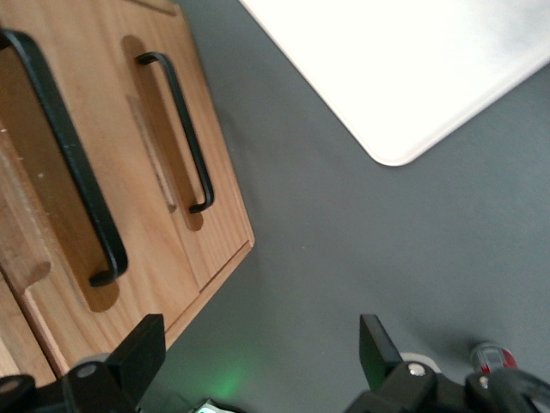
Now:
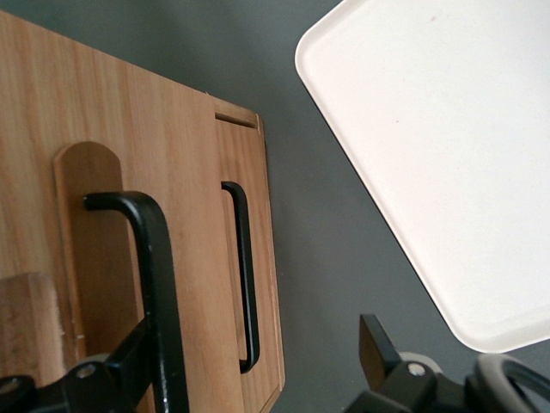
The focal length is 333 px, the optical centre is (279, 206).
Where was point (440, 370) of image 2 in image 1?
[368, 192]
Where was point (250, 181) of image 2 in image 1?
[180, 63]
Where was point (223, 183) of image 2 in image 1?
[148, 54]
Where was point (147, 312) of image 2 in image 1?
moved
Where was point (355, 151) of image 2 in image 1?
[267, 19]
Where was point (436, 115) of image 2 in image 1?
out of view
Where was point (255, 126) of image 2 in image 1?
[176, 16]
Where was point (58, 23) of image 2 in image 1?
out of view
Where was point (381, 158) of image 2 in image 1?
[290, 21]
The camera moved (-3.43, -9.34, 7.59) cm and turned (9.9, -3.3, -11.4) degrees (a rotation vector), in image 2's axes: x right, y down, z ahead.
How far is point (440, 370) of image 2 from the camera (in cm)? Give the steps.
Same point in image 1: (368, 192)
Lens distortion: small
Without the rotation = (368, 192) rotated by (-9.9, 3.3, 11.4) degrees = (385, 270)
Disparity in y = 270 − 370 = -100 px
Pixels from centre = 270 − 206 = 64 px
Depth = (focal length × move down − pixels from centre × move ahead) ÷ disparity = (333 × (-9.34) − 64 × 7.59) ÷ (-100) = (-3110.22 − 485.76) ÷ (-100) = -3595.98 ÷ (-100) = 36.0 cm
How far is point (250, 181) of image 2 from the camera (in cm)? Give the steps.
Same point in image 1: (180, 63)
Lens distortion: small
Without the rotation = (180, 63) rotated by (-9.9, 3.3, 11.4) degrees = (228, 115)
Disparity in y = 115 − 181 = -66 px
Pixels from centre = 115 − 206 = -91 px
Depth = (focal length × move down − pixels from centre × move ahead) ÷ disparity = (333 × (-9.34) − (-91) × 7.59) ÷ (-66) = (-3110.22 − (-690.69)) ÷ (-66) = -2419.53 ÷ (-66) = 36.7 cm
